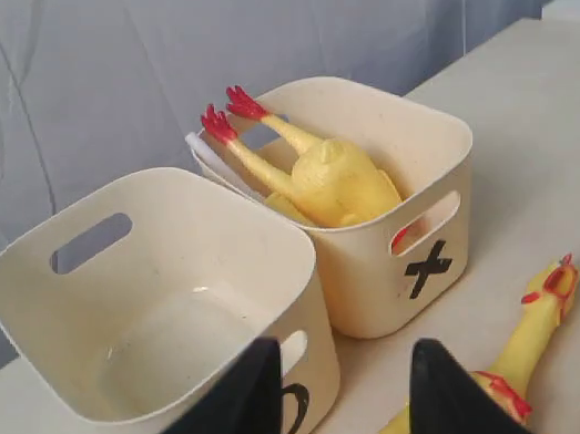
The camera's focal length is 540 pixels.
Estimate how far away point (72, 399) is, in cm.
34.4
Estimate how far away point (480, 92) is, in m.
0.775
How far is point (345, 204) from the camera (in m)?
0.501
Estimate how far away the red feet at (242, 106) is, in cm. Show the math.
Physical span ≈ 4.2 cm
Endpoints: (226, 91), (258, 120)
Apparent span = √((258 − 226)² + (120 − 91)²) = 43 px
Depth = focal length × physical span ÷ apparent span = 540 × 4.2 ÷ 43 = 52.7 cm
